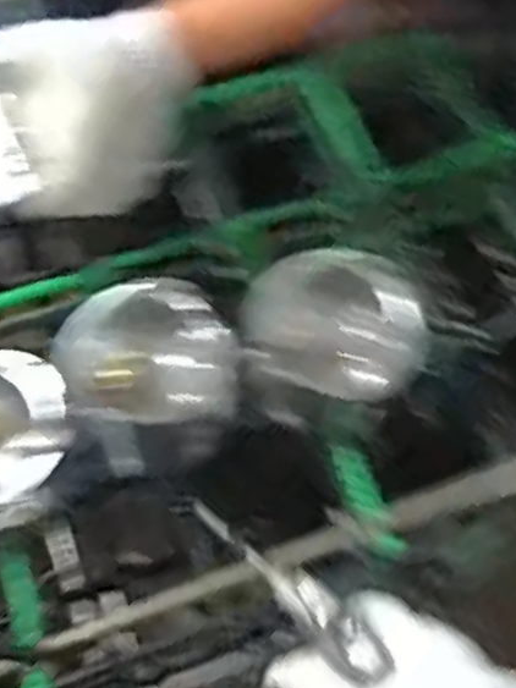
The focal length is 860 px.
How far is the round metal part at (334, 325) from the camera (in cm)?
63.6
